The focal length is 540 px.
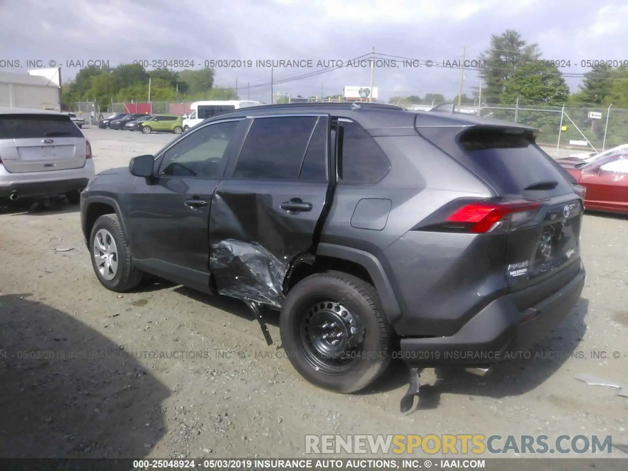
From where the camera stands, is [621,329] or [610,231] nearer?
[621,329]

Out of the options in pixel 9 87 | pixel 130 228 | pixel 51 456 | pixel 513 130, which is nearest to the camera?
pixel 51 456

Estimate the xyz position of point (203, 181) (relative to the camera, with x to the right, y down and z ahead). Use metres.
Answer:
(-0.90, -0.44, 4.44)

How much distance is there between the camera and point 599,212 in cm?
1048

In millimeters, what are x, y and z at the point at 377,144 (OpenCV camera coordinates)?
(417, -595, 3547)

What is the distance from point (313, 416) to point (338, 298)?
2.51 ft

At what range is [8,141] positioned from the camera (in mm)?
8406

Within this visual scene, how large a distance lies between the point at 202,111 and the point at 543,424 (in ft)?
115

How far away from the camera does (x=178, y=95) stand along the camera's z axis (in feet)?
228

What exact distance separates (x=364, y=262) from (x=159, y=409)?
5.30 feet

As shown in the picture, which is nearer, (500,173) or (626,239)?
(500,173)

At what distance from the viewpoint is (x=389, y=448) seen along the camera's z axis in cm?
320

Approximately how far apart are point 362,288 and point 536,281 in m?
1.07

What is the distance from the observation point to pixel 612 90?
169 ft

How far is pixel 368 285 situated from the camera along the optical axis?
3502 mm

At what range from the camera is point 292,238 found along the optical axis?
3.76 m

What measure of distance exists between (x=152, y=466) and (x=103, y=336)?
1819 mm

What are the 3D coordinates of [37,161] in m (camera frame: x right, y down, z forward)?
(-4.43, -1.18, 8.70)

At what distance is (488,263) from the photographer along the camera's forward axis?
306 cm

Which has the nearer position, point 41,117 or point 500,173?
point 500,173

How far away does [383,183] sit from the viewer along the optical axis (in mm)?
3408

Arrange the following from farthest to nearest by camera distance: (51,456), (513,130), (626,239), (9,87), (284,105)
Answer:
1. (9,87)
2. (626,239)
3. (284,105)
4. (513,130)
5. (51,456)

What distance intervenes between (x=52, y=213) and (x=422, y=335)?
8155 millimetres
